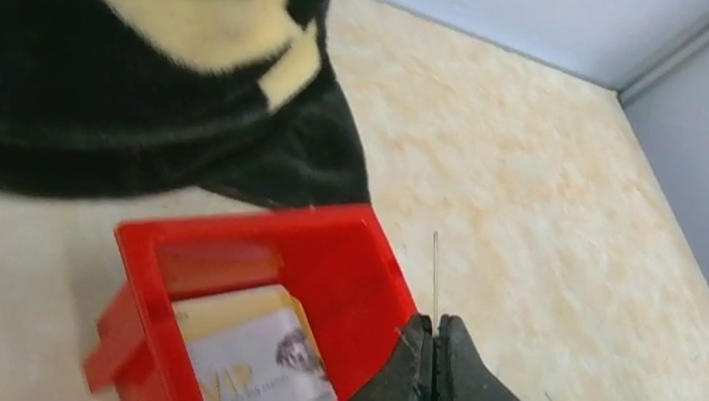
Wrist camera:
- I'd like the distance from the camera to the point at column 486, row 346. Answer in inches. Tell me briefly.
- Looks like 16.0 inches.
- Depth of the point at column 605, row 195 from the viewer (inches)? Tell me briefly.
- Looks like 24.6 inches.
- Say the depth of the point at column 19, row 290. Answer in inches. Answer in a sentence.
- It's about 10.6 inches away.
